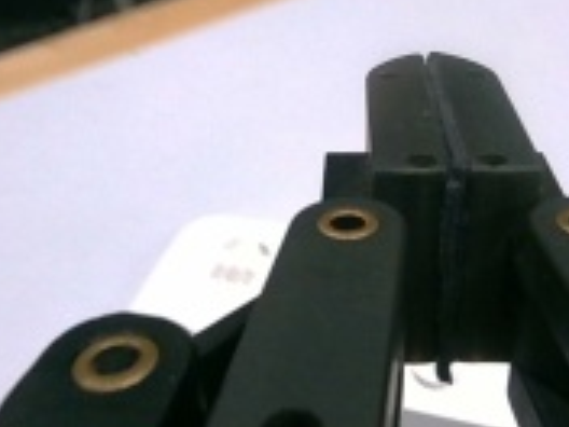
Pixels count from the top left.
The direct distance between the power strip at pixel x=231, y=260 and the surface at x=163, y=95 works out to 19.0cm.
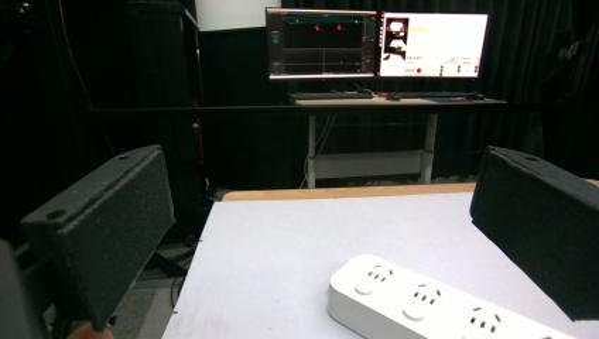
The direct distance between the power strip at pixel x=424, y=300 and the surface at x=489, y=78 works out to 277.8cm.
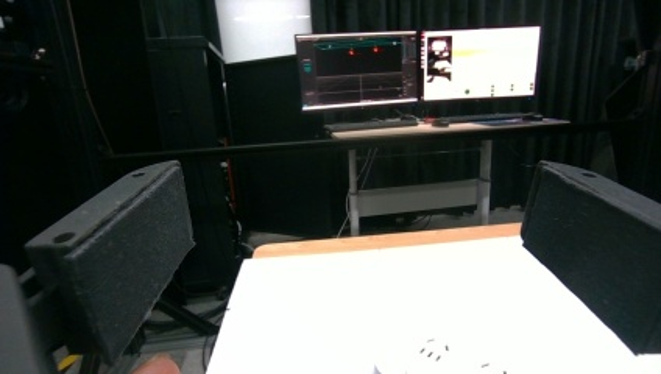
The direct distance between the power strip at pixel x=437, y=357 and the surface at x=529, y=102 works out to 267.3cm.
